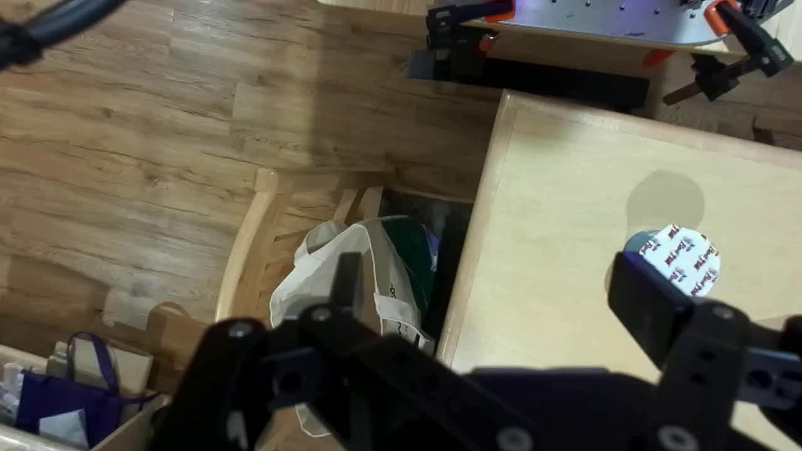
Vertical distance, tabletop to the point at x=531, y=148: 0.0 cm
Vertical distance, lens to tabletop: 67.8 cm
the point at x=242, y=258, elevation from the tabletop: 11.6 cm
